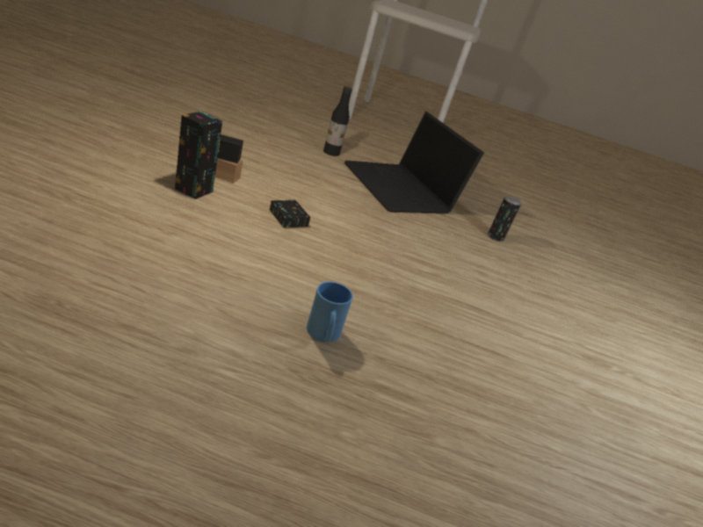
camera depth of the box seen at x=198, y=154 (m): 1.2
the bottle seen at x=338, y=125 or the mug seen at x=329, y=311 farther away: bottle
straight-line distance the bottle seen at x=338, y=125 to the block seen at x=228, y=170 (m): 0.5
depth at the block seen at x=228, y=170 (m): 1.4
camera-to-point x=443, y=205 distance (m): 1.7
